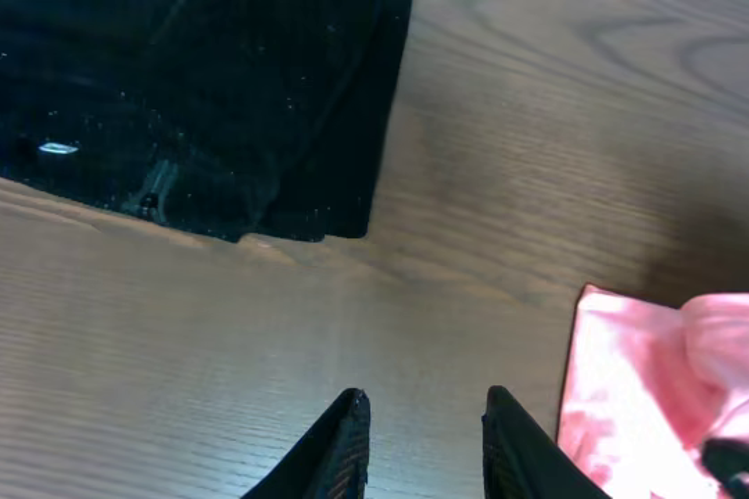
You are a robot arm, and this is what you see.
Query: Is the black cloth seen at (186, 112) left or right of the gripper, and by how much?
Result: Left 14.7 centimeters
Query: Would the black cloth seen at (186, 112) remain out ahead of the end effector after it moves 55 centimeters forward?
Result: Nope
Query: What forward advance puts the fingertips level with the pink cloth seen at (728, 368)?
Result: Approx. 10.8 centimeters
Query: How far do I need to slide sideways to line up with the pink cloth seen at (728, 368)?
Result: Right 15.9 centimeters
Query: wrist cam: the black cloth seen at (186, 112) above or below the jaws' center line, how far
Result: Up 2.5 centimeters
